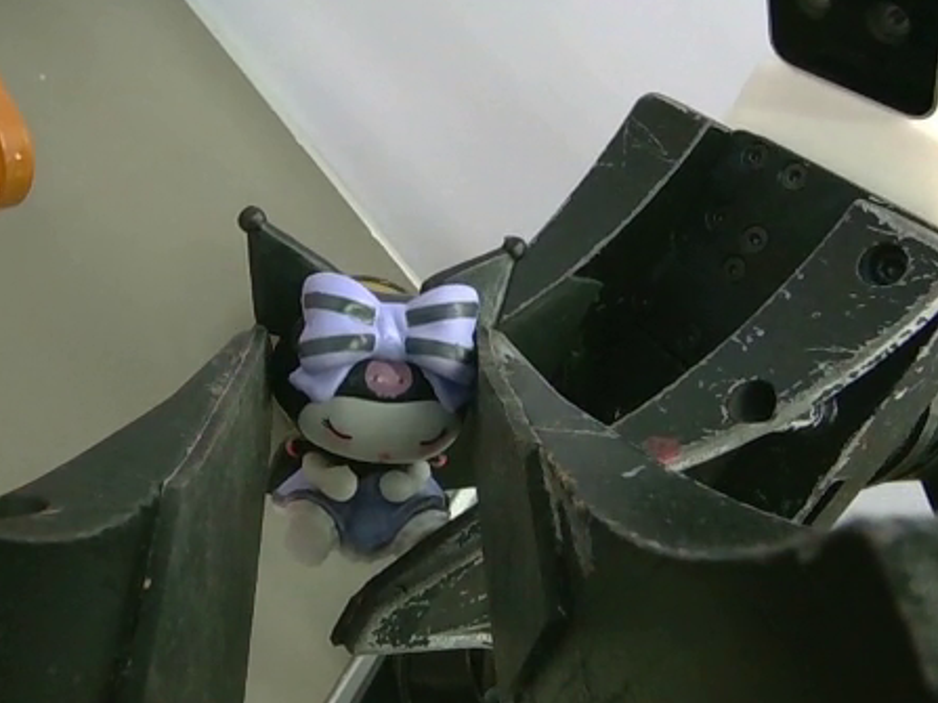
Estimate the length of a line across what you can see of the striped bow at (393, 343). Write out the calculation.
True size ≈ 2.8 cm
Endpoints: (300, 335), (473, 350)
Size in the image = sqrt((473 - 300)^2 + (350 - 335)^2) = 174 px
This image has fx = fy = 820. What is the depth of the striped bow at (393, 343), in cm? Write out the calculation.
Depth = focal length * true size / size in the image = 820 * 2.8 / 174 = 13.2 cm
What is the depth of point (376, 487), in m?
0.14
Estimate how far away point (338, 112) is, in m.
0.69
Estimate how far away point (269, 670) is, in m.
0.06
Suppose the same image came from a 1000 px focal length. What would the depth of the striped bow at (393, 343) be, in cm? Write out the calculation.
Depth = focal length * true size / size in the image = 1000 * 2.8 / 174 = 16.1 cm
